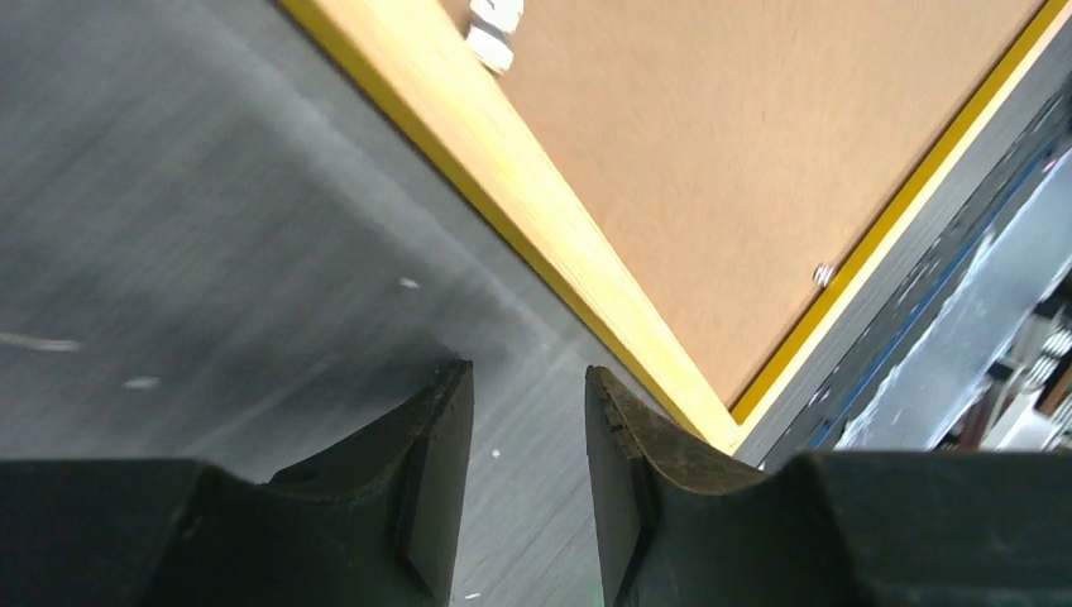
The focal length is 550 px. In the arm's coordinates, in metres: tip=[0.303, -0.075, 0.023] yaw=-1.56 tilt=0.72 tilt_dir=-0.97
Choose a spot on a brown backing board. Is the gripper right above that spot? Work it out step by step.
Brown backing board: at (735, 120)
Spot straight below the gripper: (503, 353)
Error right in the picture ≈ 0.081 m
Error up in the picture ≈ 0.058 m
Picture right, in the arm's axes = (cos(yaw), sin(yaw)) = (cos(-1.56), sin(-1.56)) = (0.011, -1.000)
Picture up, in the arm's axes = (-sin(yaw), cos(yaw)) = (1.000, 0.011)
Move = error right * picture right + error up * picture up = 0.081 * (0.011, -1.000) + 0.058 * (1.000, 0.011) = (0.059, -0.080) m
Goal = tip + move = (0.303, -0.075) + (0.059, -0.080) = (0.362, -0.155) m
Distance to move = sqrt(0.059^2 + (-0.080)^2) = 0.099 m
Lined up (within 0.02 m)? 0.099 >= 0.02, so no
